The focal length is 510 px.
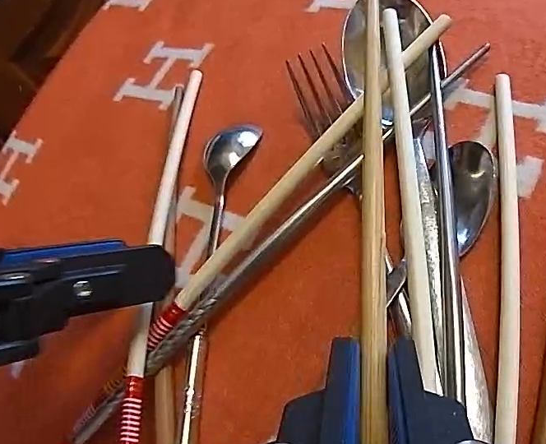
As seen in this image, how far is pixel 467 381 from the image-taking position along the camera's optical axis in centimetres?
15.4

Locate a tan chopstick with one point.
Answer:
(372,178)

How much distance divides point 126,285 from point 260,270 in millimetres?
63

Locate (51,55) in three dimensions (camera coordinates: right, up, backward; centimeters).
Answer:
(-23.7, 16.9, -46.9)

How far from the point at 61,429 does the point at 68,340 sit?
47mm

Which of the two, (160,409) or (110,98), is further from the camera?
(110,98)

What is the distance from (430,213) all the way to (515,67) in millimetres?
90

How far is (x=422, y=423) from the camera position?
0.284 feet

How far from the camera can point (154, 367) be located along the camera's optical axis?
207 millimetres

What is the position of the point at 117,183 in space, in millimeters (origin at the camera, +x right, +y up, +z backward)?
(-91, 22, -281)

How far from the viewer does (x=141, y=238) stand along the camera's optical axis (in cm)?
25.5

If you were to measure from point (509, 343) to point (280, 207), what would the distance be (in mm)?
105

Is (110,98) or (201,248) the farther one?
(110,98)

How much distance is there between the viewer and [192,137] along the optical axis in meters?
0.272

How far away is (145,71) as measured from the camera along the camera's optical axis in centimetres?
32.2

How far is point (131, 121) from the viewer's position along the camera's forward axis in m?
0.301

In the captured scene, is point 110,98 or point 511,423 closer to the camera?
point 511,423

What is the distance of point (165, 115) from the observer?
0.291 metres
